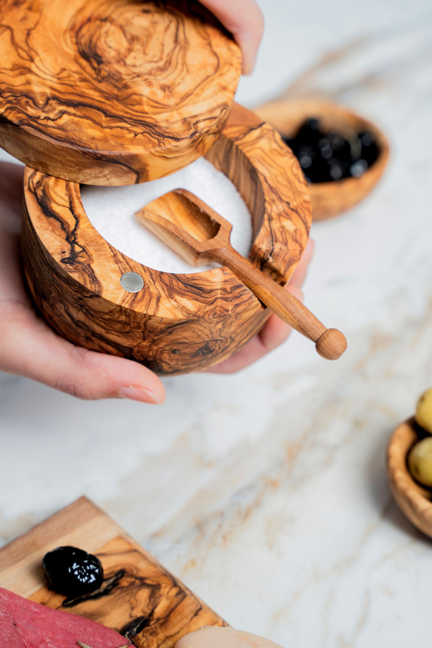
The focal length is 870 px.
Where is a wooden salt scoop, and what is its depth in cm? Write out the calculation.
Pixel: (217, 247)
Edge pixels: (153, 201), (343, 350)
Size in pixels = √((343 − 153)² + (350 − 201)²) = 241 px
Actual size ≈ 8.4 cm
Depth = focal length × actual size / size in pixels = 870 × 8.4 / 241 = 30.3 cm
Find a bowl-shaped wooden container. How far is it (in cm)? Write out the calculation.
Pixel: (164, 297)
Edge pixels: (40, 310), (310, 209)
Size in pixels = √((310 − 40)² + (310 − 209)²) = 288 px
Actual size ≈ 9.7 cm
Depth = focal length × actual size / size in pixels = 870 × 9.7 / 288 = 29.3 cm
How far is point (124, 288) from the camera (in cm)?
28.1
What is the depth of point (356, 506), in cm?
37.4
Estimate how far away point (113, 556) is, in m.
0.326
